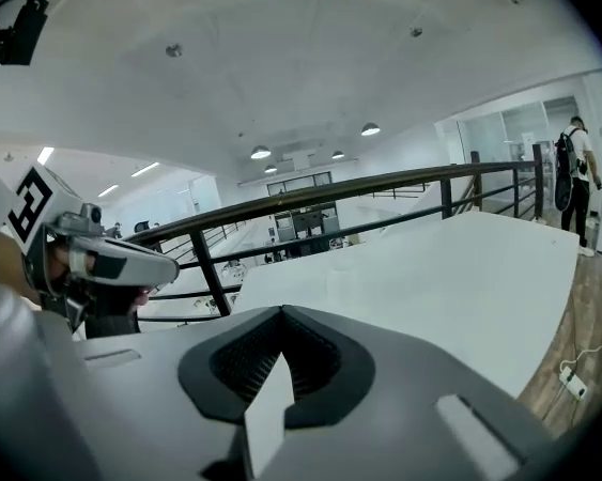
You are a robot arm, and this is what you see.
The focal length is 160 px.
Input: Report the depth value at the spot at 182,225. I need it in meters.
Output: approx. 0.665 meters
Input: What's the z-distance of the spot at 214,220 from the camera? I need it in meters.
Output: approx. 0.675 meters
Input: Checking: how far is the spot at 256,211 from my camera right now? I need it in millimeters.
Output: approx. 685 millimeters
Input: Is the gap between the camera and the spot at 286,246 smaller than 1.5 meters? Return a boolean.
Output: true
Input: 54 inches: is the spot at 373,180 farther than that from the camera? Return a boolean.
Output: false
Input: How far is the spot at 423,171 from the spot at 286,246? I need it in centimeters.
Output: approx. 85.1 centimeters
